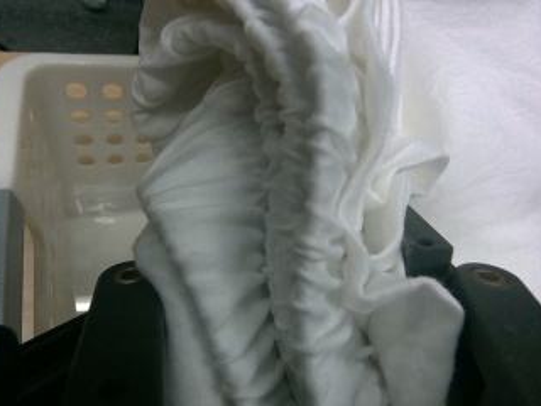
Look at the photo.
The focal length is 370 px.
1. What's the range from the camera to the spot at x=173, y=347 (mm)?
65
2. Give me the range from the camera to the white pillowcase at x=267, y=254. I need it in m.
0.070
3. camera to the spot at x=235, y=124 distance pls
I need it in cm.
7.7
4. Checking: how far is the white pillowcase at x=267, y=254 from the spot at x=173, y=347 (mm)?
24
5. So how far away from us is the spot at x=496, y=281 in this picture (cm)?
7.3
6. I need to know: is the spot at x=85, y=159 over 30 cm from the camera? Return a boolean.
False
